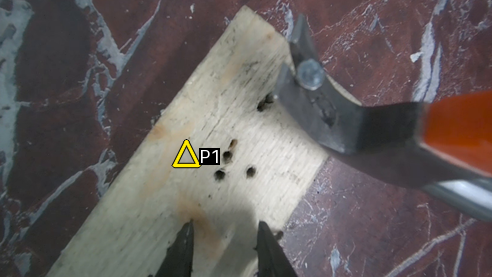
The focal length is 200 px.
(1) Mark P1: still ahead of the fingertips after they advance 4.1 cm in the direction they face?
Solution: No
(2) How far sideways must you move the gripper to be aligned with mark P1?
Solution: 1.9 cm to the left
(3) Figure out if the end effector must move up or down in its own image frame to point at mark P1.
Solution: Up
